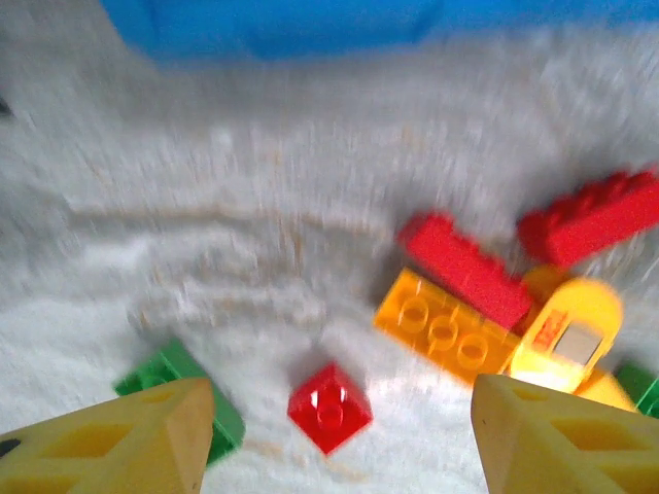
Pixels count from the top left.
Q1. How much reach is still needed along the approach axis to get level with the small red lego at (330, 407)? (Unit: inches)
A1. 3.1

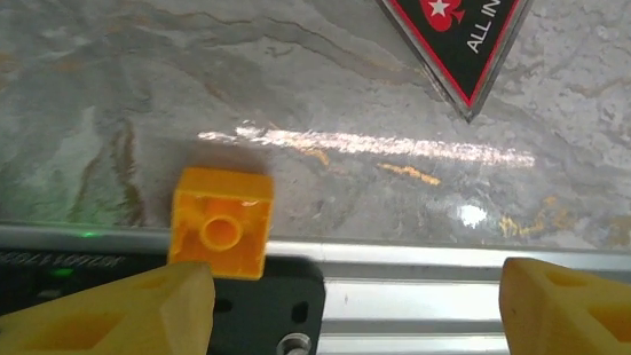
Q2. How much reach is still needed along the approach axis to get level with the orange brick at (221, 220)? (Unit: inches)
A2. 2.1

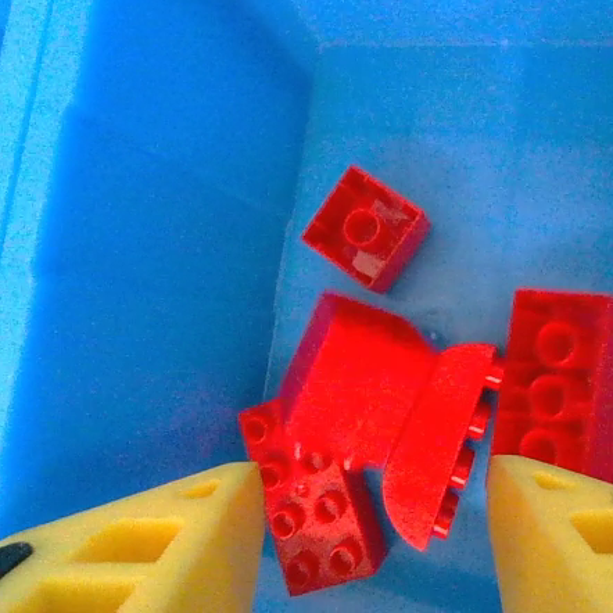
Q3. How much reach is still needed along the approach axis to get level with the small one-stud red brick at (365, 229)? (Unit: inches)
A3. 4.1

